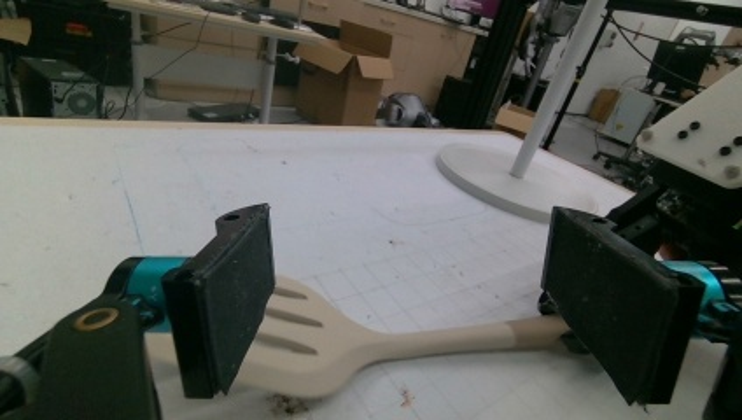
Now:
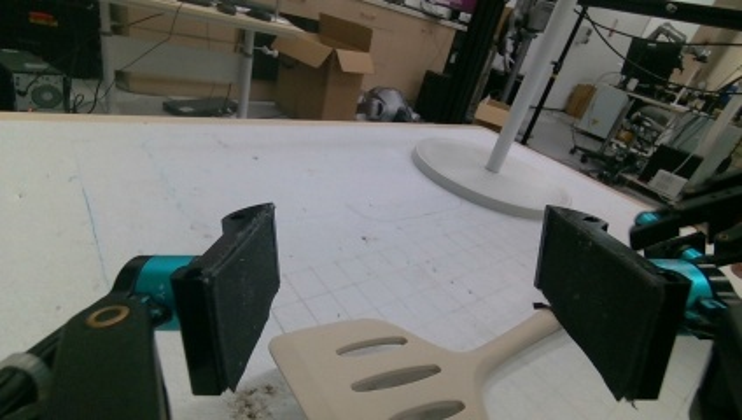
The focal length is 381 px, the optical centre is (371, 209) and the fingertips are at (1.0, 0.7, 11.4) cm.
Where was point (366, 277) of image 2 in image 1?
[395, 280]
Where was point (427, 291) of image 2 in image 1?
[455, 295]
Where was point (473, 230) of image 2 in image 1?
[498, 235]
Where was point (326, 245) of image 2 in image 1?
[354, 248]
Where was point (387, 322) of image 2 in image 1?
[416, 325]
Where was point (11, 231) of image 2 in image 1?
[64, 231]
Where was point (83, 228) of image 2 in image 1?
[127, 228]
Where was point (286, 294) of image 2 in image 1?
[317, 295]
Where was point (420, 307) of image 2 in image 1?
[448, 310]
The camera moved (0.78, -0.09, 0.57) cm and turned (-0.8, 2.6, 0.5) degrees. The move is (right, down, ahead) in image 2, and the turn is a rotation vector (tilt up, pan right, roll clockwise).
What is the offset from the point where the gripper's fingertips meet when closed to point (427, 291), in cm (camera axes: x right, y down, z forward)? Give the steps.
Match in image 1: (455, 295)
Lens distortion: small, but there's too little parallax to triangulate reliably
Depth ≈ 26.5 cm
Right of the camera = (x − centre x) × depth / focal length = (427 − 371) × 26.5 / 381 = 3.9 cm
Down from the camera = (y − centre y) × depth / focal length = (291 − 209) × 26.5 / 381 = 5.7 cm
Offset = (right, down, depth) − fingertips = (3.9, 5.7, 26.5) − (1.0, 0.7, 11.4) = (2.9, 5.0, 15.1) cm
Is that point where the fingertips would close? no
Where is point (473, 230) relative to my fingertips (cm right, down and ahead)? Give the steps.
Match in image 1: (498, 235)
Lens distortion: small
Corrected for the turn = (498, 235) rotated by (0.8, -2.6, -0.5) degrees = (479, 228)
Parallax in x = 479 − 473 = 6 px, too small to triangulate
Depth ≈ 36.3 cm
Right of the camera = (x − centre x) × depth / focal length = (473 − 371) × 36.3 / 381 = 9.7 cm
Down from the camera = (y − centre y) × depth / focal length = (230 − 209) × 36.3 / 381 = 2.0 cm
Offset = (right, down, depth) − fingertips = (9.7, 2.0, 36.3) − (1.0, 0.7, 11.4) = (8.7, 1.3, 24.9) cm
Is that point where the fingertips would close? no
